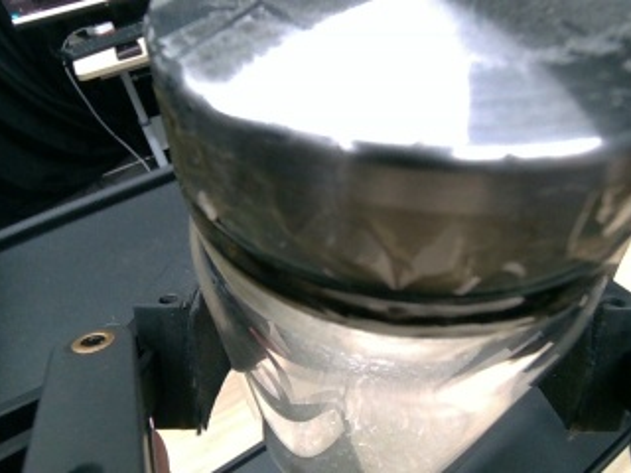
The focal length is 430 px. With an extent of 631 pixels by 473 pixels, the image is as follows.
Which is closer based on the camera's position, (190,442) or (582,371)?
(582,371)

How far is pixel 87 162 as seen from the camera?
2.00 metres

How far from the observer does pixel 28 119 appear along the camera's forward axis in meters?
1.76

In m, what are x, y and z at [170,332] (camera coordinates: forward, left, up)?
(0.075, 0.025, -0.017)

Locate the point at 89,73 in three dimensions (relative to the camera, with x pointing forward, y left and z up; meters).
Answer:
(1.276, 0.660, 0.477)

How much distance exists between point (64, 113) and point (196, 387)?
2086mm

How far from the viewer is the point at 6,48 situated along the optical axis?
164.3cm

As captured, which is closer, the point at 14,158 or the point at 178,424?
the point at 178,424

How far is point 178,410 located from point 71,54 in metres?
1.62

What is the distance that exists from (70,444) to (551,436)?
43.9cm

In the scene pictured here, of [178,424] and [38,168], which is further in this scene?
[38,168]

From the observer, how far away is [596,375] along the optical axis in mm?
74

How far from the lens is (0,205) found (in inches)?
70.73

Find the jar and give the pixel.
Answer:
(409, 245)

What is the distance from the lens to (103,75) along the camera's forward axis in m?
1.29

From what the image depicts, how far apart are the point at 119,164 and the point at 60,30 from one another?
64.4 centimetres

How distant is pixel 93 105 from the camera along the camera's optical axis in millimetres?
1851

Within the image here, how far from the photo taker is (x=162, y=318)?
75 mm
